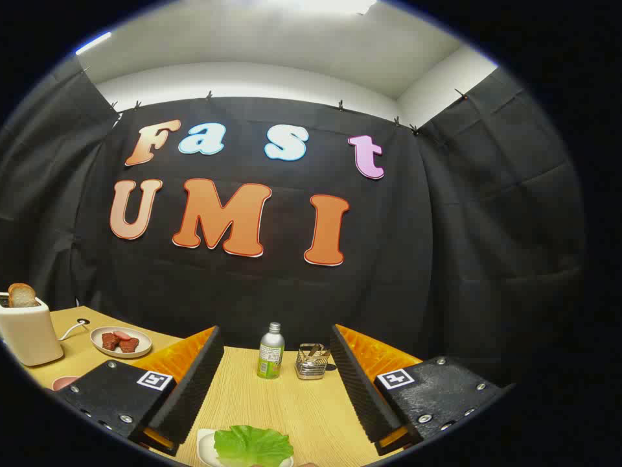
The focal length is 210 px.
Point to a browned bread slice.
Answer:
(22, 295)

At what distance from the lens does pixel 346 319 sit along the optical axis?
75.9 centimetres

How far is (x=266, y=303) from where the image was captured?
28.62 inches

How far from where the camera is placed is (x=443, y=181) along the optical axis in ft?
2.748

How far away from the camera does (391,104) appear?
4.262 ft

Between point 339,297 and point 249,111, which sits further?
point 249,111

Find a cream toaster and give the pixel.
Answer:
(25, 327)

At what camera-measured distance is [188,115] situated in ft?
2.803

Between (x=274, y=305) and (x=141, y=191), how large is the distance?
2.719ft

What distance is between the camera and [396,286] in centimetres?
78.5

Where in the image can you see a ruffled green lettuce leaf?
[253, 445]

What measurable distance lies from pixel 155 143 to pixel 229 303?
98.6 centimetres

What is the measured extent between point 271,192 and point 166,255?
519mm

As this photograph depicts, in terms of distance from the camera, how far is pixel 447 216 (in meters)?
0.796

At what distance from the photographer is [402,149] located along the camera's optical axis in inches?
37.43

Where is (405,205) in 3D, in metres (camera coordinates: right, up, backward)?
(0.417, 0.140, -0.867)

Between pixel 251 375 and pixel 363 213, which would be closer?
pixel 251 375

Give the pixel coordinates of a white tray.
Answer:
[205,447]

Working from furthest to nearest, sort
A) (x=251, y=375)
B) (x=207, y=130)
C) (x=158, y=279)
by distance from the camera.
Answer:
1. (x=207, y=130)
2. (x=158, y=279)
3. (x=251, y=375)

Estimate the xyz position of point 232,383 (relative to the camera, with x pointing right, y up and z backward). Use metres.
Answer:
(-0.167, -0.406, -0.355)

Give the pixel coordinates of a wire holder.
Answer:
[311, 361]

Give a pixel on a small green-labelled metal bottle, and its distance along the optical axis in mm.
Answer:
(271, 351), 416 mm

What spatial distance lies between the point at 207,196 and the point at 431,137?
117.5cm
